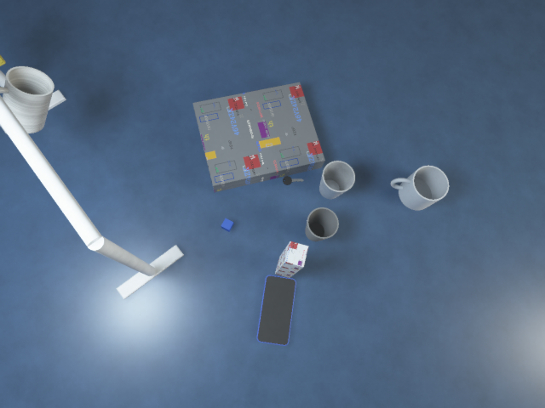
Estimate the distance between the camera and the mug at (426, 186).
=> About 102.5 cm from the camera.
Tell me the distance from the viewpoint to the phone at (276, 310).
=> It's roughly 90.6 cm from the lens.
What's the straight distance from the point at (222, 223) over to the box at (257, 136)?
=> They're about 22.8 cm apart.
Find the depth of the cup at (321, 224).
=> 97.3 cm or so.
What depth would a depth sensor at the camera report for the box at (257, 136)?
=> 97.1 cm from the camera.
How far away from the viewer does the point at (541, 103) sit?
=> I'd say 112.9 cm.
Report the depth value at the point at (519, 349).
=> Maybe 93.5 cm.
